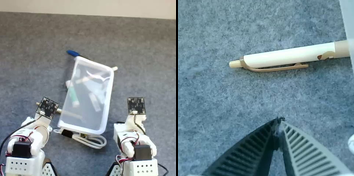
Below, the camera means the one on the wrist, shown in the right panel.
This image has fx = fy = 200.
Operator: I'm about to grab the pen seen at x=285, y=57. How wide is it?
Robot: 1.4 centimetres
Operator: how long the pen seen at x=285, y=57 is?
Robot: 8.3 centimetres
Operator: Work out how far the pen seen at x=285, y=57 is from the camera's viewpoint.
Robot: 13.3 centimetres
